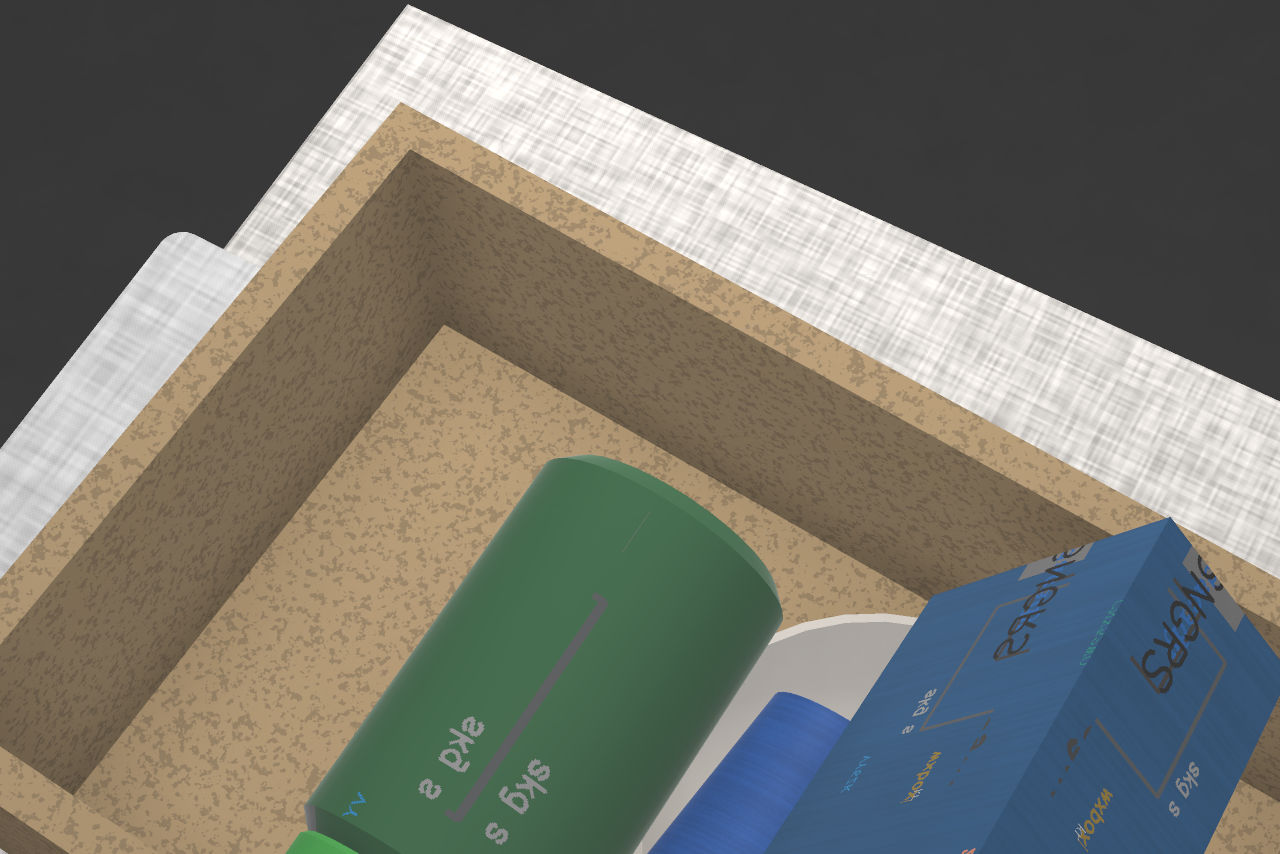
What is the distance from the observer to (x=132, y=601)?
0.730 metres

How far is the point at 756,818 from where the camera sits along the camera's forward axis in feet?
2.145

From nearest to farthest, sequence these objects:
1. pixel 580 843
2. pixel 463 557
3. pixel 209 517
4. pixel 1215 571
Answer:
1. pixel 580 843
2. pixel 1215 571
3. pixel 209 517
4. pixel 463 557

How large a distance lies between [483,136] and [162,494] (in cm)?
24.2

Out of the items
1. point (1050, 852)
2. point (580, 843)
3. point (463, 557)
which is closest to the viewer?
point (1050, 852)

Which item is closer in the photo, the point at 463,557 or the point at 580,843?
the point at 580,843

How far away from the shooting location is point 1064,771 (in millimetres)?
569

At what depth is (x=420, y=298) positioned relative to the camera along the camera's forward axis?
32.07 inches

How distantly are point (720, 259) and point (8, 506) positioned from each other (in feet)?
0.920

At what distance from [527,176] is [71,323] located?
1.262 metres

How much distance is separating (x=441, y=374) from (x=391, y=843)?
27.7 cm

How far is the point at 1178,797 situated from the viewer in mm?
593

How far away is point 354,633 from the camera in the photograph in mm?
791

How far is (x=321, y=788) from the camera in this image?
62.1 centimetres

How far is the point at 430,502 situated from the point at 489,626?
0.650 ft

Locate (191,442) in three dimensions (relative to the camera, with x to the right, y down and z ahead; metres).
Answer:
(-0.142, 0.005, 0.710)

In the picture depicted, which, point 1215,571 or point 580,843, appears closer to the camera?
point 580,843

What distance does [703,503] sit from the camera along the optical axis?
0.811 m

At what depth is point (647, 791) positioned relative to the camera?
62.3 cm

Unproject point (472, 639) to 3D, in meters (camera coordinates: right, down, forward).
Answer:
(-0.046, 0.059, 0.620)

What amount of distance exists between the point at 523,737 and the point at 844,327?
0.960 ft

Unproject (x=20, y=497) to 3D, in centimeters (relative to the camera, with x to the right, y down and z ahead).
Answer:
(-22.6, 2.6, 82.0)
